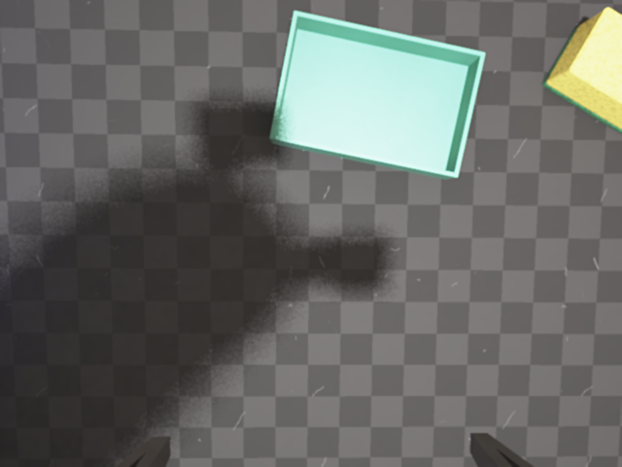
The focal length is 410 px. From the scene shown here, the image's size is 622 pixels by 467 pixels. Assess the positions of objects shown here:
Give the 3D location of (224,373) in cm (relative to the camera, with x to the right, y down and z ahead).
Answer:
(-7.8, 12.7, 36.9)

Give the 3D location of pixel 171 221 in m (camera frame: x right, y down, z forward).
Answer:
(-0.123, -0.011, 0.358)

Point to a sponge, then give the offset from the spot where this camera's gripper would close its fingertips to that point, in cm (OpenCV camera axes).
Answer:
[592,69], offset (21.8, -18.2, 21.4)

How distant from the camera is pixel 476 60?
33.4 centimetres

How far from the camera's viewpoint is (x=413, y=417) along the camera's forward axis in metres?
0.375

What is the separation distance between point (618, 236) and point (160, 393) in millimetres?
439

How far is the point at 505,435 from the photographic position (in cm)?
37.8

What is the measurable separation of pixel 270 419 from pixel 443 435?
0.161m

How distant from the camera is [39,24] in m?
0.345

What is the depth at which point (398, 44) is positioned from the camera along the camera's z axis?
0.336 meters

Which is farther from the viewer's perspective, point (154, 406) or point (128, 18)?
point (154, 406)

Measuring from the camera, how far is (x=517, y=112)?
1.176ft

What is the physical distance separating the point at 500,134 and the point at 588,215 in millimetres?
109

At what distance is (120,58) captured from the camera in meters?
0.348

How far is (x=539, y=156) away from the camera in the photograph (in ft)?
1.186

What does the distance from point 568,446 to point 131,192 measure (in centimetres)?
46.4

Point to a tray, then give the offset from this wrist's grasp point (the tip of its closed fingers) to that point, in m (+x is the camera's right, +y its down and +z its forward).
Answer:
[375,96], offset (0.054, -0.173, 0.248)
